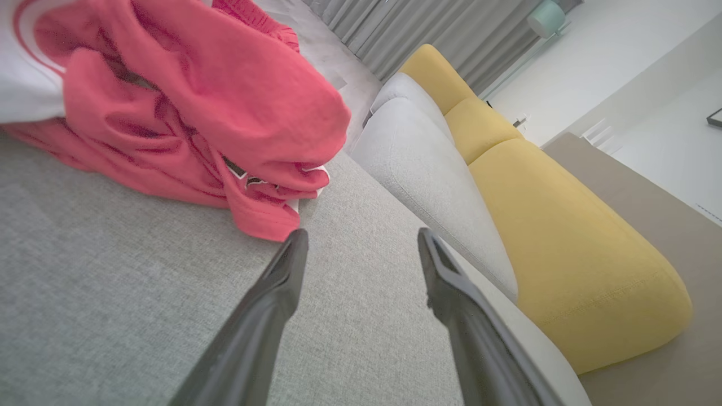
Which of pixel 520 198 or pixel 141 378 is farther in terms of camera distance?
pixel 520 198

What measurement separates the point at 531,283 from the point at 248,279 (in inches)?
34.86

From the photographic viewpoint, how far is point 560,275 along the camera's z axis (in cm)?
76.8

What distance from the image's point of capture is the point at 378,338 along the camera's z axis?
0.709ft

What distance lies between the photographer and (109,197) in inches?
5.75

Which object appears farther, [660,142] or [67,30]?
[660,142]

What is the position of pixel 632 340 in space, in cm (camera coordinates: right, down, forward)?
(72.3, 33.3, 69.7)

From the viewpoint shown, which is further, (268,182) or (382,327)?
(382,327)

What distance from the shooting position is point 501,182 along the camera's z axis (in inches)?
50.85

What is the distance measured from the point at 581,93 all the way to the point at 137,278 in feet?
7.884

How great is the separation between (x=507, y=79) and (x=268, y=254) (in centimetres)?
354.4

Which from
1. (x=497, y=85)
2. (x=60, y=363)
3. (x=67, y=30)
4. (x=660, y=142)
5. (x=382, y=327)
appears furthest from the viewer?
(x=497, y=85)

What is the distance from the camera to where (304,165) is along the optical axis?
202mm

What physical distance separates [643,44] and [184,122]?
8.293 feet

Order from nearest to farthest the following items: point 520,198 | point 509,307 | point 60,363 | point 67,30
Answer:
1. point 60,363
2. point 67,30
3. point 509,307
4. point 520,198

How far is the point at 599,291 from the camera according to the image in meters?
0.678

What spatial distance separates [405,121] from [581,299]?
77.9cm

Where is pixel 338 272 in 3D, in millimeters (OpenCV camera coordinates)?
(-19, 47, 229)

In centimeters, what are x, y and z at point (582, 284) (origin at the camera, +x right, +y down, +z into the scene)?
(58.7, 18.3, 71.2)

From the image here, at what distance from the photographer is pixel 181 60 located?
0.136 metres

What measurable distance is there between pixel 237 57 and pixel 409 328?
23.8cm

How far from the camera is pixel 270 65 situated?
139 mm

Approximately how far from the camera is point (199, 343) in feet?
0.449
